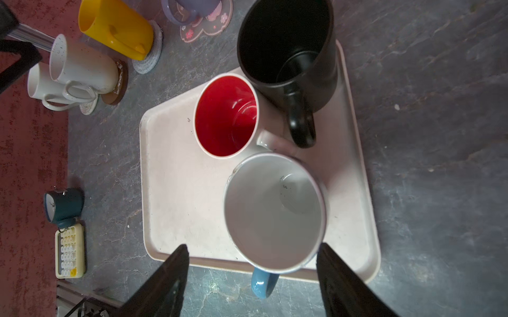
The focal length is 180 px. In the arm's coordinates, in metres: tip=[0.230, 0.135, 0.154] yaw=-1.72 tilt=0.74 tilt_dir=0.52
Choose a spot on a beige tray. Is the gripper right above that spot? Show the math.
Beige tray: at (184, 177)
Going straight down, the gripper lands at: (308, 210)
Error right in the picture ~ -0.214 m
Error up in the picture ~ 0.034 m
Picture right, in the arm's axes = (cos(yaw), sin(yaw)) = (cos(-1.72), sin(-1.72)) = (-0.149, -0.989)
Picture up, in the arm's axes = (-sin(yaw), cos(yaw)) = (0.989, -0.149)
Move = error right * picture right + error up * picture up = -0.214 * (-0.149, -0.989) + 0.034 * (0.989, -0.149) = (0.066, 0.207) m
Target = tip + move = (0.230, 0.135) + (0.066, 0.207) = (0.296, 0.342) m
Distance to move = sqrt(0.066**2 + 0.207**2) = 0.217 m
Lined up (within 0.02 m)? 0.217 >= 0.02, so no
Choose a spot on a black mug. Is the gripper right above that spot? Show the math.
Black mug: at (286, 38)
Going straight down, the gripper lands at: (308, 210)
Error right in the picture ~ -0.010 m
Error up in the picture ~ 0.183 m
Picture right, in the arm's axes = (cos(yaw), sin(yaw)) = (cos(-1.72), sin(-1.72)) = (-0.149, -0.989)
Picture up, in the arm's axes = (-sin(yaw), cos(yaw)) = (0.989, -0.149)
Move = error right * picture right + error up * picture up = -0.010 * (-0.149, -0.989) + 0.183 * (0.989, -0.149) = (0.182, -0.017) m
Target = tip + move = (0.230, 0.135) + (0.182, -0.017) = (0.412, 0.118) m
Distance to move = sqrt(0.182**2 + (-0.017)**2) = 0.183 m
Lined up (within 0.02 m)? 0.183 >= 0.02, so no
